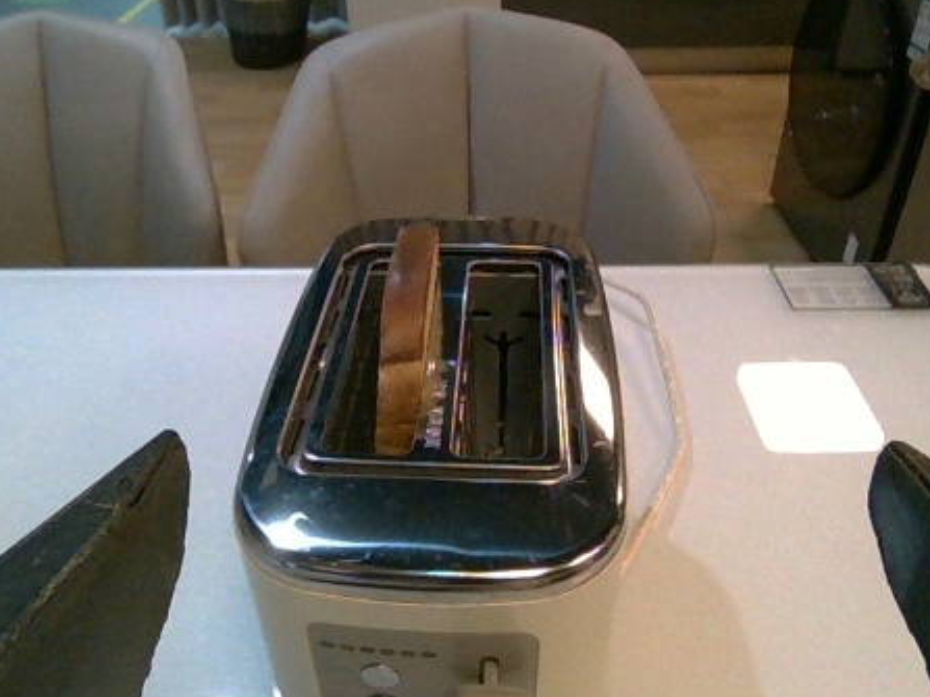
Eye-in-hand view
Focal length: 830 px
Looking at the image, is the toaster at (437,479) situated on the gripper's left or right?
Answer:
Left
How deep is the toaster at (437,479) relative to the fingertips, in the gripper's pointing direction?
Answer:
15cm
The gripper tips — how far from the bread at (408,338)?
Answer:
25cm
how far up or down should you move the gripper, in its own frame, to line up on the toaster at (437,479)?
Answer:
15cm down
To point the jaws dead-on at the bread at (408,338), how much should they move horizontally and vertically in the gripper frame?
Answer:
3cm left, 13cm down
